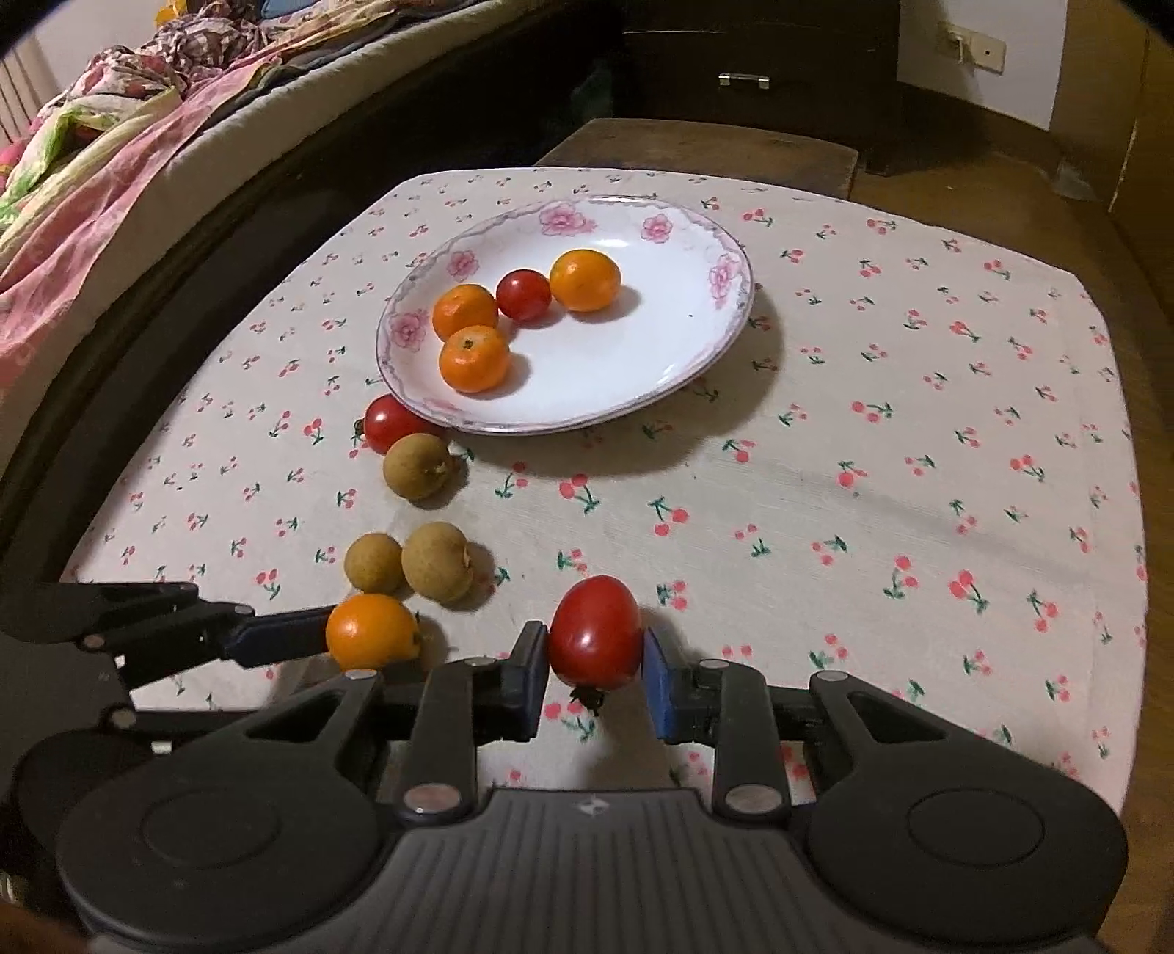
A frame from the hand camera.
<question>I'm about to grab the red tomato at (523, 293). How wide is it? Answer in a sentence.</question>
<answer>It's about 0.028 m across.</answer>
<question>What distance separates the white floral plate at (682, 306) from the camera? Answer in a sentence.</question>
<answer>It's roughly 0.261 m from the lens.</answer>
